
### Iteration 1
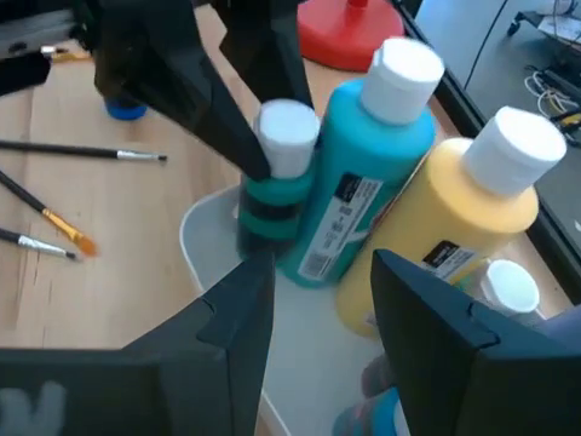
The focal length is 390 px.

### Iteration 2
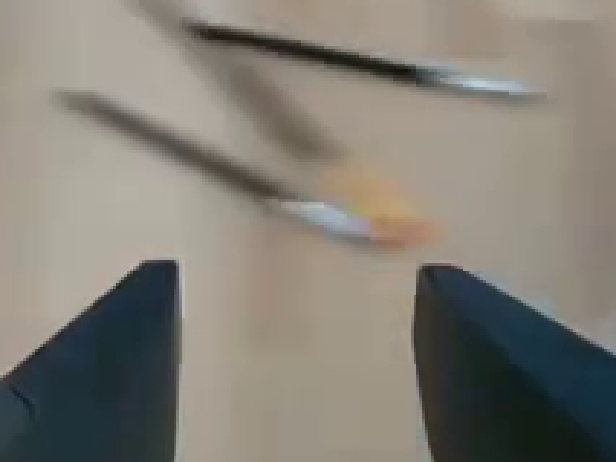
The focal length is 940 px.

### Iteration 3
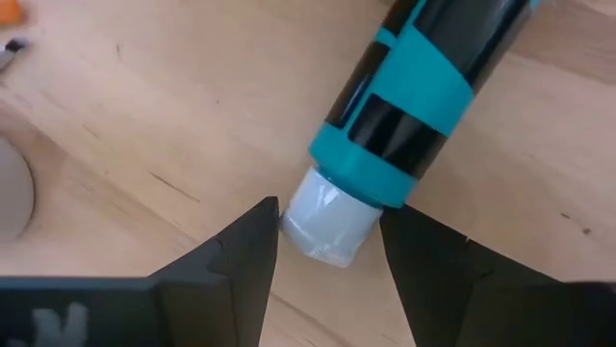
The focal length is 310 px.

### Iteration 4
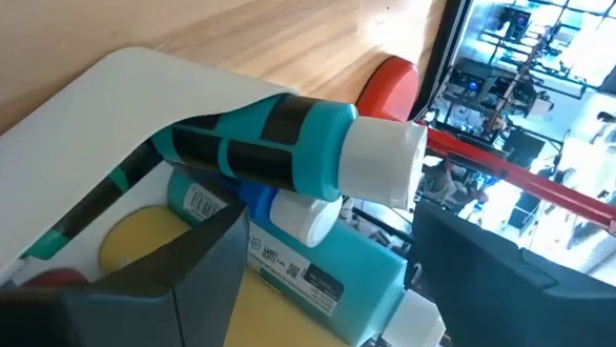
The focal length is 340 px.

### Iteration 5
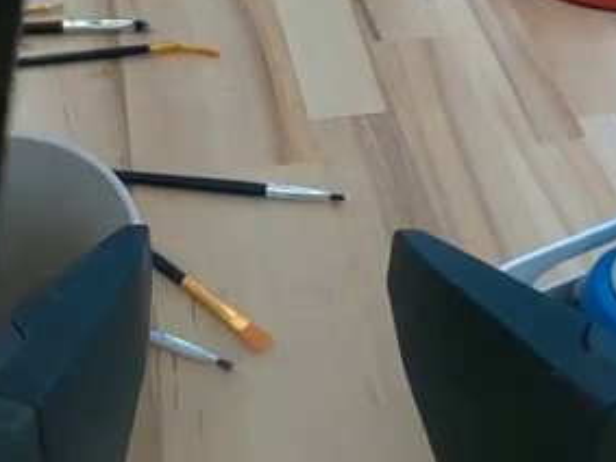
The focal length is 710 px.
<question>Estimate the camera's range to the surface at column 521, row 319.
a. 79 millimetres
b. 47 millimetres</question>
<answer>a. 79 millimetres</answer>
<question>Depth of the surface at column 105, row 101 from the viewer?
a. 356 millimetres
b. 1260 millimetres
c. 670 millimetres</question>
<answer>a. 356 millimetres</answer>
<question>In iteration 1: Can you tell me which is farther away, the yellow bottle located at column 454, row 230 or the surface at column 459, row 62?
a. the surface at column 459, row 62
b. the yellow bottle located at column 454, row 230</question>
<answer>a. the surface at column 459, row 62</answer>
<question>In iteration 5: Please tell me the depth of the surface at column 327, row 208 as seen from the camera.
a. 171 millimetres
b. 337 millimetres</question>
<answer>b. 337 millimetres</answer>
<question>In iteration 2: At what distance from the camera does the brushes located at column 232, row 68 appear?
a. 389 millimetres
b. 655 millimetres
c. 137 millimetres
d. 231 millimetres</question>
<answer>a. 389 millimetres</answer>
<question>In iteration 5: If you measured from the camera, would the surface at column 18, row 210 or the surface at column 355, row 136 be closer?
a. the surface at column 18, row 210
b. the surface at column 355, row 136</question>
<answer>a. the surface at column 18, row 210</answer>
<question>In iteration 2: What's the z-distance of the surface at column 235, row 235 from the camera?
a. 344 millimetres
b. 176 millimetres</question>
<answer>a. 344 millimetres</answer>
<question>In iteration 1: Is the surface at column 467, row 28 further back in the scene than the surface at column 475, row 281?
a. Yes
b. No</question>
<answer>a. Yes</answer>
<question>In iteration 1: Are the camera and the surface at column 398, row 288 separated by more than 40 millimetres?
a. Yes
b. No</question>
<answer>a. Yes</answer>
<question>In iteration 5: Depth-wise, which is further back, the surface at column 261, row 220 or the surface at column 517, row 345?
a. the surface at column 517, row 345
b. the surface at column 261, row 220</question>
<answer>b. the surface at column 261, row 220</answer>
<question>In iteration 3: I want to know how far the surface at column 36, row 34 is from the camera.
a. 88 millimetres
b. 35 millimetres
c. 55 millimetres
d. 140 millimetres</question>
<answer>d. 140 millimetres</answer>
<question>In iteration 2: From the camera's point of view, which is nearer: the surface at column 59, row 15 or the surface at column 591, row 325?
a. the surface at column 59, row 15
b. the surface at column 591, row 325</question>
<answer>b. the surface at column 591, row 325</answer>
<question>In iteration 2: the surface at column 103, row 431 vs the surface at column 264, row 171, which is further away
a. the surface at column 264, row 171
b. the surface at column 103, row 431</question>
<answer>a. the surface at column 264, row 171</answer>
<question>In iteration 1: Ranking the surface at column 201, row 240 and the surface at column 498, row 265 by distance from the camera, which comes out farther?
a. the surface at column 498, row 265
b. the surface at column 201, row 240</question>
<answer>b. the surface at column 201, row 240</answer>
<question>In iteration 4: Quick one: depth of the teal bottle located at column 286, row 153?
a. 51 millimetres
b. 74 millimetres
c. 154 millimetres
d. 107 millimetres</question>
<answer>d. 107 millimetres</answer>
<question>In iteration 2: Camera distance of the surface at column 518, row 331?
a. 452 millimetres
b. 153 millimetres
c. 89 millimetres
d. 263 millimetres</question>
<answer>c. 89 millimetres</answer>
